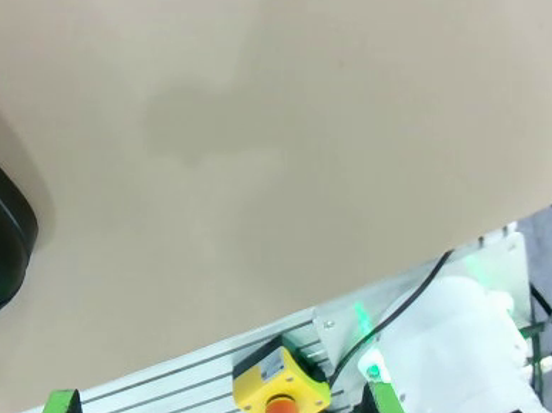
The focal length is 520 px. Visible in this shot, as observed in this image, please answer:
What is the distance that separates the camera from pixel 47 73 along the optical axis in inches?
10.37

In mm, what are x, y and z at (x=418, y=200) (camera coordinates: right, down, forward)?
(93, -5, 330)

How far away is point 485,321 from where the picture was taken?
18.62 inches

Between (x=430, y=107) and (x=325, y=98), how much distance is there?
0.214 feet

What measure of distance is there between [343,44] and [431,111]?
0.07 m

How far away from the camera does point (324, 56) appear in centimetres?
28.2

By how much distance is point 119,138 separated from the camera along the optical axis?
0.29m

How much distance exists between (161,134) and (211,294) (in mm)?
115

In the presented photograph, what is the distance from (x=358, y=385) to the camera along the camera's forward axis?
0.56 meters

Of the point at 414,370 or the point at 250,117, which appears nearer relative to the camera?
the point at 250,117

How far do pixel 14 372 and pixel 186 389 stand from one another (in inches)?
9.65

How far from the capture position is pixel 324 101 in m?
0.29

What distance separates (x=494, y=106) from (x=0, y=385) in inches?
16.38

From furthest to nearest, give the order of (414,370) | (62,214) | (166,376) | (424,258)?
(166,376) → (414,370) → (424,258) → (62,214)

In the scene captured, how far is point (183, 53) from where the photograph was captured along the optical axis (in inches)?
10.66

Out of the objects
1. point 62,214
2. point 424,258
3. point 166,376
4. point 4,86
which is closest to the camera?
point 4,86

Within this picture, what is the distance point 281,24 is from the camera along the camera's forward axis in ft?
0.89

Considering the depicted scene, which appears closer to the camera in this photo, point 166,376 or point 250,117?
point 250,117

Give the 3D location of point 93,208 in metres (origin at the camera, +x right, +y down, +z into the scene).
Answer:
(-0.111, 0.000, 0.303)

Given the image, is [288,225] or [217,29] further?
[288,225]

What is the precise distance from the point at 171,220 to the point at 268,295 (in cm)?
8.6

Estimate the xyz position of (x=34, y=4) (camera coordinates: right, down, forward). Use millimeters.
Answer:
(-126, -112, 245)

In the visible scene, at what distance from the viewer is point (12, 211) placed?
0.27 m
